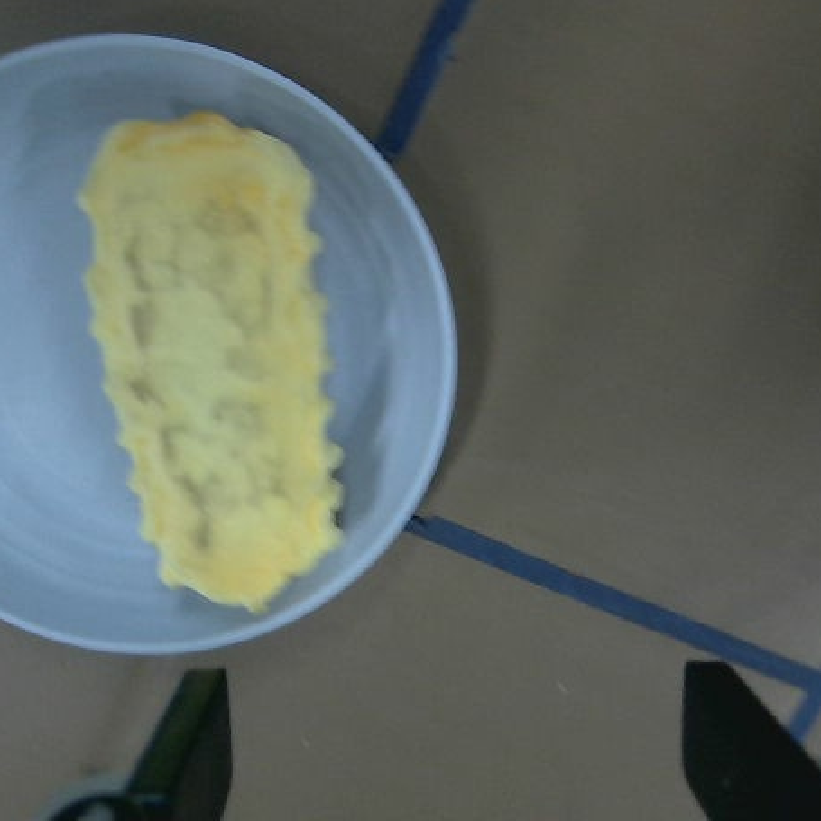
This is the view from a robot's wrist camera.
[request] Looking at the image, is the bread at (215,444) situated on the gripper's left or right? Format: JSON
[reply] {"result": "left"}
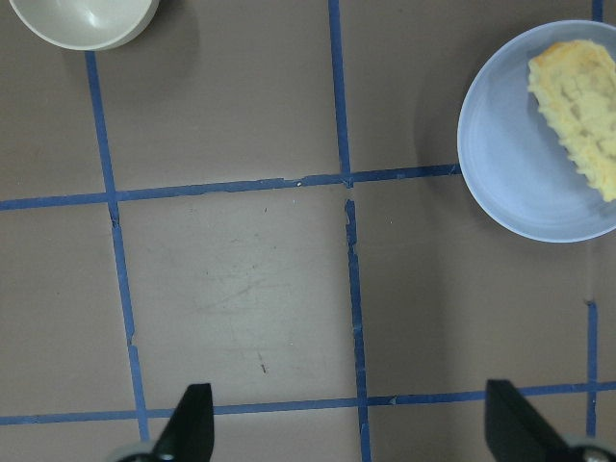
[request] Looking at the image, is the plate at (510,155) situated on the gripper's left or right? Format: JSON
[reply] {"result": "right"}
